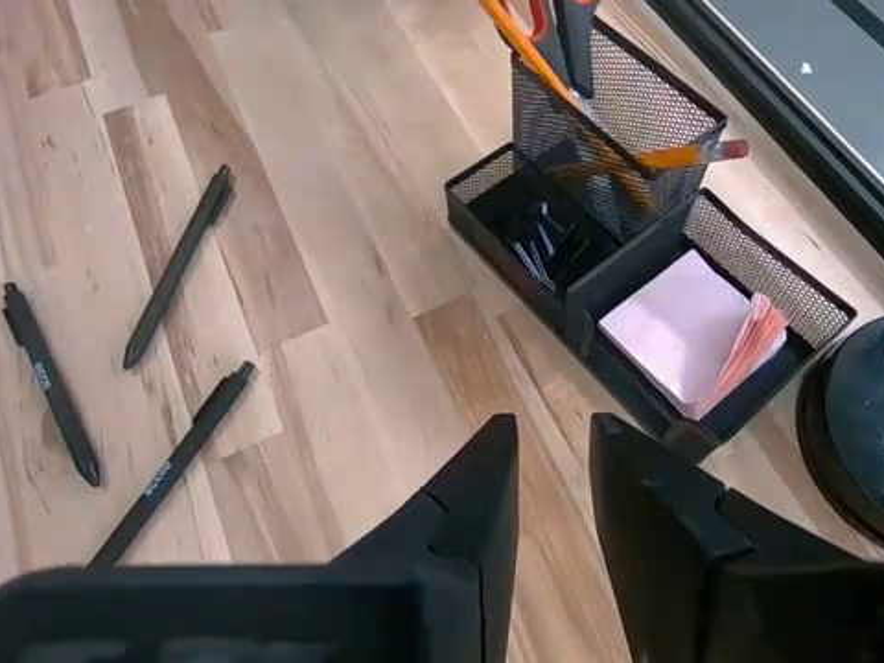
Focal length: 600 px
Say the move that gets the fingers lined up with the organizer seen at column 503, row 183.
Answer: Left: 1.2 centimeters and up: 1.3 centimeters.
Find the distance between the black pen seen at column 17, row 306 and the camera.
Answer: Approximately 34.2 centimeters.
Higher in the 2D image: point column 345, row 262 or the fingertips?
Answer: Point column 345, row 262.
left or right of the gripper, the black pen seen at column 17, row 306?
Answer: Left.
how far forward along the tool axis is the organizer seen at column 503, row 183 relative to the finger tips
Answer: Approximately 27.7 centimeters.
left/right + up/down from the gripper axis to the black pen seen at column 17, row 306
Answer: Left: 29.2 centimeters and down: 5.0 centimeters.
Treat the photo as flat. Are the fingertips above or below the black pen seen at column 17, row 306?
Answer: Below.
